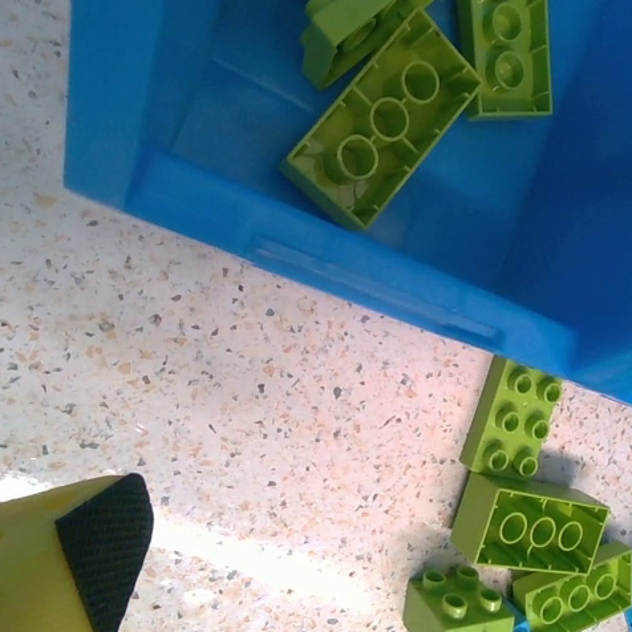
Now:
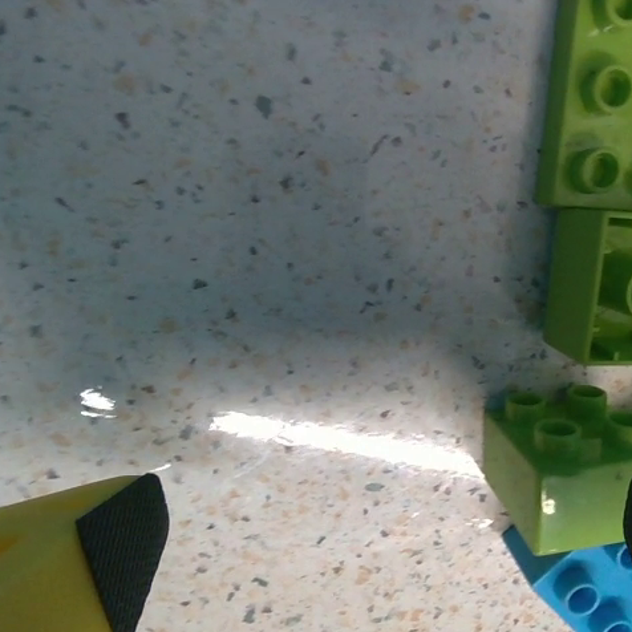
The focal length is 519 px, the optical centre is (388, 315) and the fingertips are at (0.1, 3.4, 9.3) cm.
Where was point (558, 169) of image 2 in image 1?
[477, 452]
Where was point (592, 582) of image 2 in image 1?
out of view
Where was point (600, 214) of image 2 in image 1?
[496, 488]
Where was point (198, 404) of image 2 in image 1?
[246, 556]
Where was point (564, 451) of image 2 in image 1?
[458, 616]
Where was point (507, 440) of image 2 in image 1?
[424, 603]
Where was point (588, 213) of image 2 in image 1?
[490, 483]
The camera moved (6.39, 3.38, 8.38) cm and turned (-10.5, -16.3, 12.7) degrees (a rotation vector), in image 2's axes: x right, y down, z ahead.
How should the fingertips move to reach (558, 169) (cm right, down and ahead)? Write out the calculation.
Match in image 1: (477, 452)
Lens distortion: small
Without the rotation = (477, 452) rotated by (10.5, 16.3, -12.7) degrees = (656, 321)
Shift in y = 321 - 169 = 152 px
Pixels from centre = 321 - 315 = 6 px
Depth = (focal length * move down - pixels from centre * move ahead) / shift = (519 * 3.38 - 6 * 8.38) / 152 = (1754.22 - 50.28) / 152 = 1703.94 / 152 = 11.2 cm
Right of the camera = (x - centre x) * depth / focal length = (558 - 388) * 11.2 / 519 = 3.7 cm
Down from the camera = (y - centre y) * depth / focal length = (169 - 315) * 11.2 / 519 = -3.2 cm
Offset = (right, down, depth) - fingertips = (3.7, -3.2, 11.2) - (0.1, 3.4, 9.3) = (3.6, -6.6, 1.9) cm
Would closing now pinch that exact spot? no
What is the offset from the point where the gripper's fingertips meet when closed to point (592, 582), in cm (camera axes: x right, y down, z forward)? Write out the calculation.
Match in image 1: out of view, so can't triangulate
Estimated depth ≈ 12.3 cm
Right of the camera = (x - centre x) * depth / focal length = (592 - 388) * 12.3 / 519 = 4.8 cm
Down from the camera = (y - centre y) * depth / focal length = (582 - 315) * 12.3 / 519 = 6.3 cm
Offset = (right, down, depth) - fingertips = (4.8, 6.3, 12.3) - (0.1, 3.4, 9.3) = (4.7, 2.9, 3.0) cm
Would closing now pinch that exact spot? no
